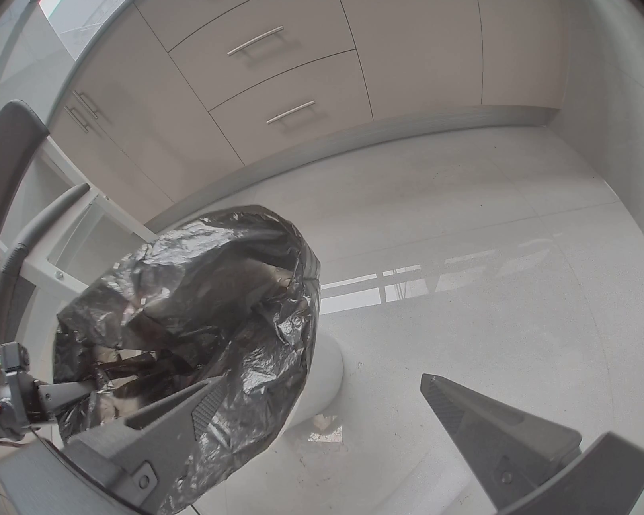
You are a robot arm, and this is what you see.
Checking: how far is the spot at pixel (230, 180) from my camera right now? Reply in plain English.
The depth of the spot at pixel (230, 180) is 76.6 centimeters.

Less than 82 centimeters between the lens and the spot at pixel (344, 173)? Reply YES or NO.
YES.

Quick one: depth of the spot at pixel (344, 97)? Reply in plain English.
The spot at pixel (344, 97) lies at roughly 51.5 centimeters from the camera.

